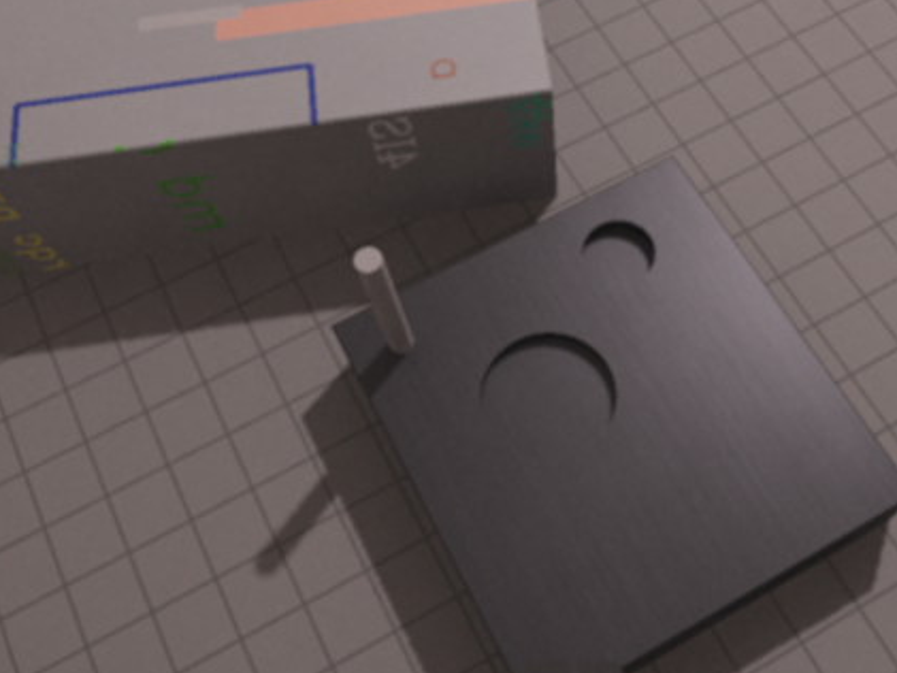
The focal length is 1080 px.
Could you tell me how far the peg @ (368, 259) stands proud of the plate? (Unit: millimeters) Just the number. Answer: 40
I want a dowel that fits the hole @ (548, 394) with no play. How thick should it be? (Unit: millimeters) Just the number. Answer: 30
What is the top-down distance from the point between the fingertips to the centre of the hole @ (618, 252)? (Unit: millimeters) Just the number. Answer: 108
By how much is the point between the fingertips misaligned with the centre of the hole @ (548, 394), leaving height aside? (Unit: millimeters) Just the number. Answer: 73
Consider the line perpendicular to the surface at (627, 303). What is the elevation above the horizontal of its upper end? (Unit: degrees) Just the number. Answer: 90
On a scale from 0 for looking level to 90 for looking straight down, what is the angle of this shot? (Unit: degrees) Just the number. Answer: 66
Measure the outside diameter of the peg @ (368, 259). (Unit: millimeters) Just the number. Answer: 5
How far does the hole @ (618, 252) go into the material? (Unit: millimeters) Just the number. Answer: 4
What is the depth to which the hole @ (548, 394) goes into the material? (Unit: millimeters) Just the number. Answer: 3
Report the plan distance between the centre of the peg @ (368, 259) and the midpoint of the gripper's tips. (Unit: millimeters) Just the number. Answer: 93
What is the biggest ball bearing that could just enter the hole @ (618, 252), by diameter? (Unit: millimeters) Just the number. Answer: 17
